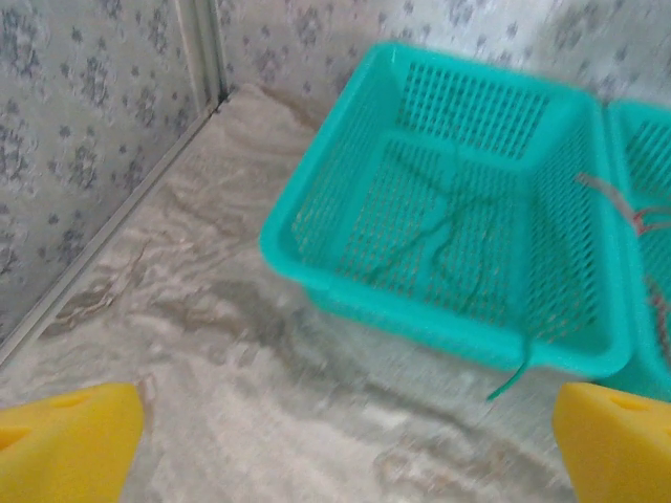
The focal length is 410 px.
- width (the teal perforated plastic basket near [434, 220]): 26.1 cm.
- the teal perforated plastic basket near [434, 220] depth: 45.6 cm.
